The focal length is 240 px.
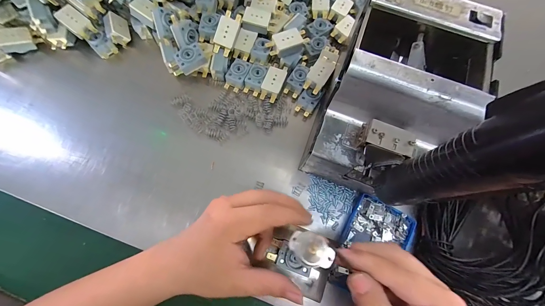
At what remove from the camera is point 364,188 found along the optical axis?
302mm

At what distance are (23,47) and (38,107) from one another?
0.098m

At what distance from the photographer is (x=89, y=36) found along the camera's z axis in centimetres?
34.2

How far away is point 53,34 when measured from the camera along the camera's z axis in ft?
1.122

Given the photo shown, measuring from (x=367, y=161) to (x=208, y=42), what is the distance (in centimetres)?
27.0

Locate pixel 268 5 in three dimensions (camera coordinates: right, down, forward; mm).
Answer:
(-6, -216, 352)

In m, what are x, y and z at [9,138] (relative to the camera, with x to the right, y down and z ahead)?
(-0.340, -0.019, 0.311)

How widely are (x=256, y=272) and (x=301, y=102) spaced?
0.224m

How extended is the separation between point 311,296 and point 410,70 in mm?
236

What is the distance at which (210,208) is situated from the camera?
214 mm

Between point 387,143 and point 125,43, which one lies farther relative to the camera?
point 125,43

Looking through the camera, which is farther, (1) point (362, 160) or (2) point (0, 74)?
(2) point (0, 74)

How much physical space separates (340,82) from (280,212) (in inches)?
5.08

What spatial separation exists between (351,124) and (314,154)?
2.02 inches

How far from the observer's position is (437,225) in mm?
275

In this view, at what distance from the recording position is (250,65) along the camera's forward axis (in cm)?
34.6

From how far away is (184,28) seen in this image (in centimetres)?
32.7

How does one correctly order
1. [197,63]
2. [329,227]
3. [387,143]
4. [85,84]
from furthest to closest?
[85,84], [197,63], [329,227], [387,143]

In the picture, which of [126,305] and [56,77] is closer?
[126,305]

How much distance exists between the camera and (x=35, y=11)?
0.329m

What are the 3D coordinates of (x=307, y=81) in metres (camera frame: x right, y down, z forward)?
(0.047, -0.097, 0.326)

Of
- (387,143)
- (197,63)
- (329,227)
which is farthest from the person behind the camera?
(197,63)

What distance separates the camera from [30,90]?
0.337m
